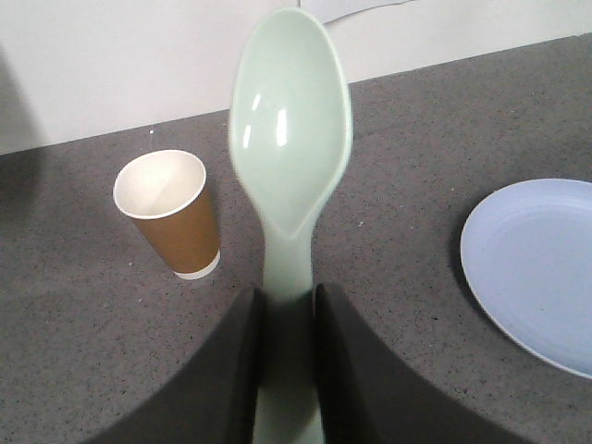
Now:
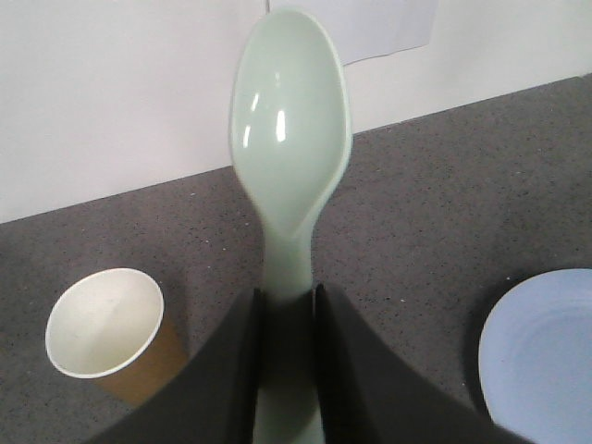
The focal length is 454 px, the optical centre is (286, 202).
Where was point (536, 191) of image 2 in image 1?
[527, 125]
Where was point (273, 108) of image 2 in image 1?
moved
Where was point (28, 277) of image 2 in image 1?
[83, 183]
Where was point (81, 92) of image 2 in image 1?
[136, 23]
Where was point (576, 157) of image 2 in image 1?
[566, 100]
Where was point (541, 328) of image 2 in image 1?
[518, 226]
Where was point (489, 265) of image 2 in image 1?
[479, 181]
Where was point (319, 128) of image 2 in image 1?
moved
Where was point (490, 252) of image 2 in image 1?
[481, 172]
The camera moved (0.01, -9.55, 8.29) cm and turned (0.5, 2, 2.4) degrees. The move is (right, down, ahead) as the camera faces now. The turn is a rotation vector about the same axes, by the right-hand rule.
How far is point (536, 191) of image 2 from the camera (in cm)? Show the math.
Match in image 1: (527, 125)
Lens distortion: small
Without the rotation = (527, 125) rotated by (-0.5, -2, -2.4) degrees = (503, 121)
Disparity in y = 121 - 191 = -70 px
Pixels from centre = 121 - 202 = -81 px
Depth = (focal length * move down - pixels from centre * move ahead) / disparity = (454 * (-9.55) - (-81) * 8.29) / (-70) = (-4335.7 - (-671.49)) / (-70) = -3664.21 / (-70) = 52.3 cm
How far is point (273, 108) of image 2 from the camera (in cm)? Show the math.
Match in image 1: it moved, so can't triangulate
Depth: about 9.5 cm
